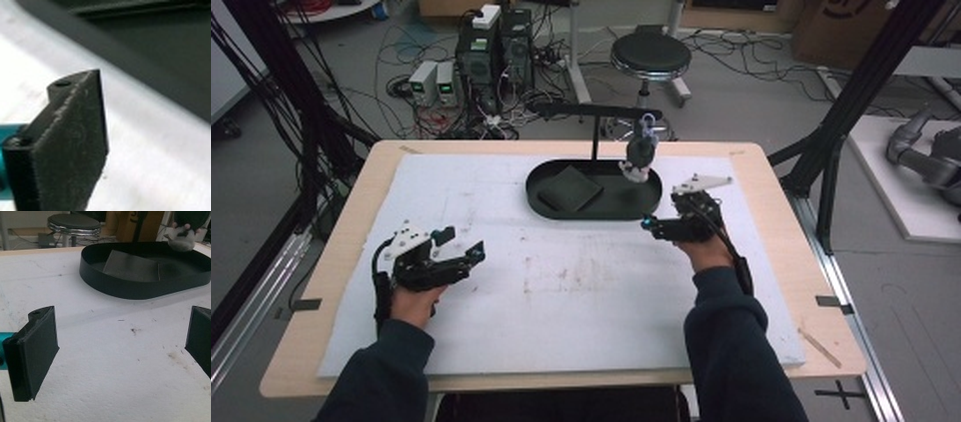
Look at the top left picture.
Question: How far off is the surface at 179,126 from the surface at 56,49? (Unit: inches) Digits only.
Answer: 3.8

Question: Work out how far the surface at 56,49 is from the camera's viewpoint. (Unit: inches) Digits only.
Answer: 10.2

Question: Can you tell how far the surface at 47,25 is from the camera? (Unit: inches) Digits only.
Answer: 10.6

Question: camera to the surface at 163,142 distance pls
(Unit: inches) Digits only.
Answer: 8.3

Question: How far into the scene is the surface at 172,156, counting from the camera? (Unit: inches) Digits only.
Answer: 8.1

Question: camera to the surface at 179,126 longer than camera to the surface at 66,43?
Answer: No.

